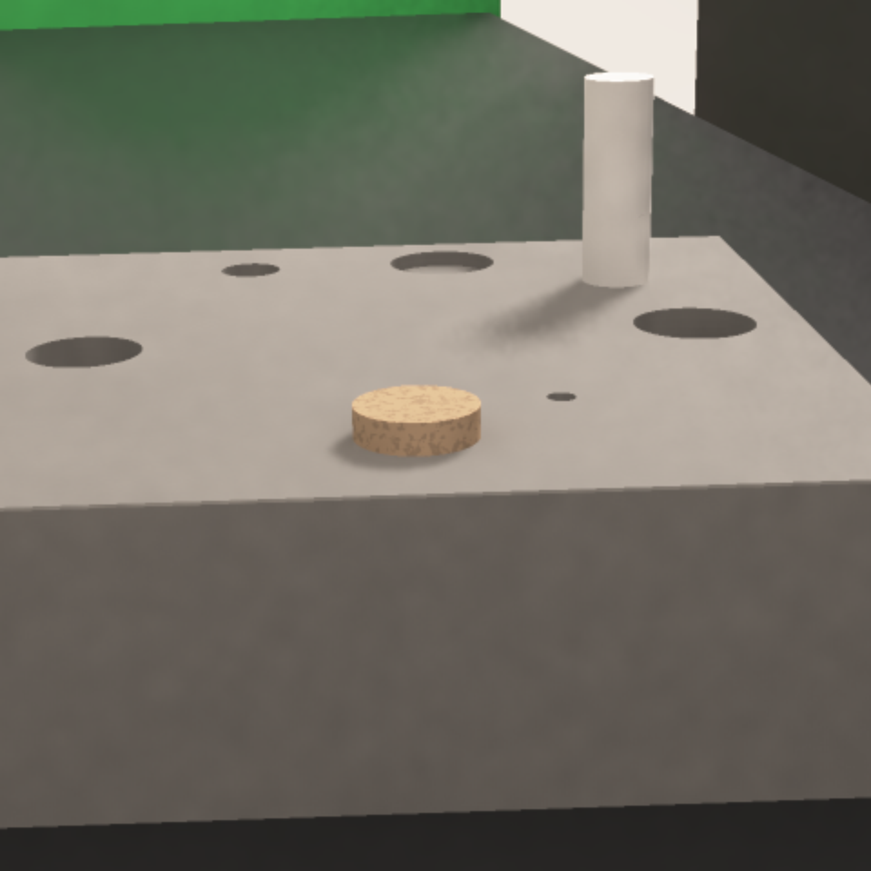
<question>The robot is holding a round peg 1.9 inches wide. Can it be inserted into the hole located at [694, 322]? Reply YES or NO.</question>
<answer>NO</answer>
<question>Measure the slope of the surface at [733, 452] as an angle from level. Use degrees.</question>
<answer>0</answer>
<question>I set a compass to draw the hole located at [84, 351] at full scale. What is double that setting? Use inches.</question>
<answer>1.1</answer>
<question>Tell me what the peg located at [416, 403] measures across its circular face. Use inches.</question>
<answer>1.0</answer>
